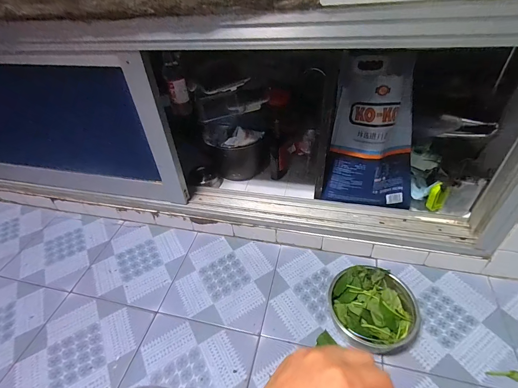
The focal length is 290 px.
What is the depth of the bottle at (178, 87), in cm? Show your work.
Opposite edges: (166, 51), (184, 116)
Real span: about 19.7 cm
Span in the image = sqrt((184 - 166)^2 + (116 - 51)^2) = 67 px
Depth = focal length * real span / span in the image = 290 * 19.7 / 67 = 85.3 cm
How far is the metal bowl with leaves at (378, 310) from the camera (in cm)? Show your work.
Opposite edges: (329, 309), (419, 309)
Real span: about 23.0 cm
Span in the image = 419 - 329 = 90 px
Depth = focal length * real span / span in the image = 290 * 23.0 / 90 = 74.1 cm
